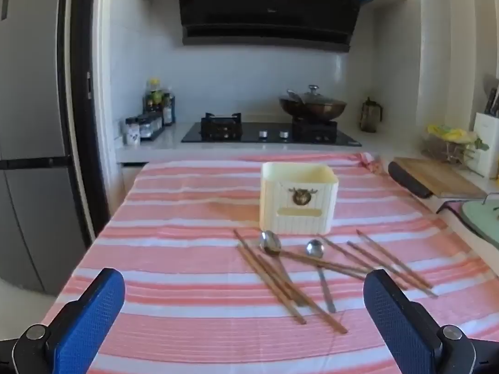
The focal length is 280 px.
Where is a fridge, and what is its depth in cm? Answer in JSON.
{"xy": [8, 84], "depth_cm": 83.2}
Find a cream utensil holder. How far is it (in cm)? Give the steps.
Position in the image: (297, 192)
Opposite edges: (260, 197), (335, 200)
Size in the image = √((335 − 260)² + (200 − 197)²) = 75 px
Physical size ≈ 16.1 cm
Distance from the camera = focal length × physical size ÷ size in the image = 280 × 16.1 ÷ 75 = 60.1 cm
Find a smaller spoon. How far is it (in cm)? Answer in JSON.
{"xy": [315, 248], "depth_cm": 54.5}
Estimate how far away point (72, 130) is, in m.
0.912
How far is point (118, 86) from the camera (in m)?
1.022
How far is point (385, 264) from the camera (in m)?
0.509
